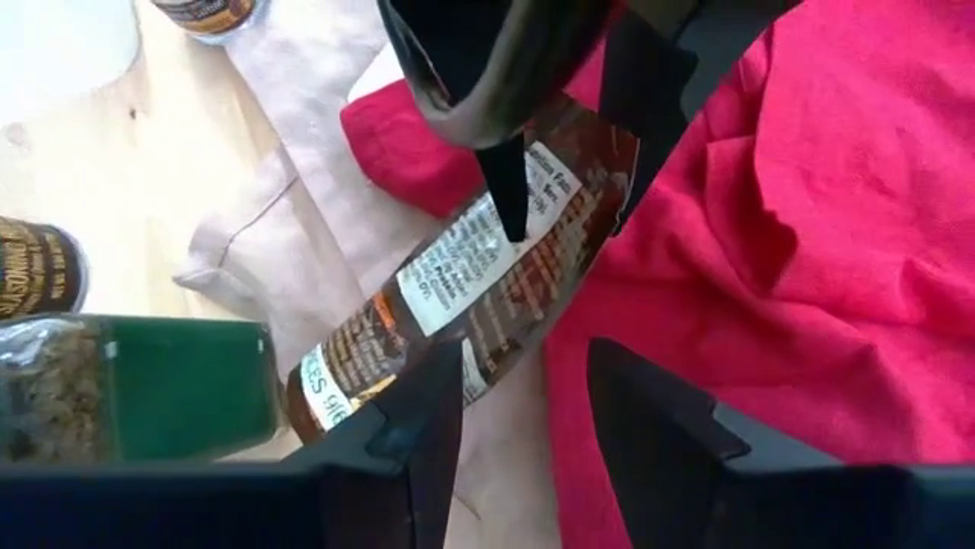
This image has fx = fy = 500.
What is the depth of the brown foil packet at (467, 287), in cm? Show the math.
Real size: about 4.1 cm
Edges: (423, 245), (530, 347)
Size in pixels = sqrt((530 - 423)^2 + (347 - 245)^2) = 148 px
Distance from the camera = focal length * real size / size in pixels = 500 * 4.1 / 148 = 13.9 cm
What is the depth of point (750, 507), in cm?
5.8
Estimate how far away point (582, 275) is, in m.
0.124
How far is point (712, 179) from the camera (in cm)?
13.7
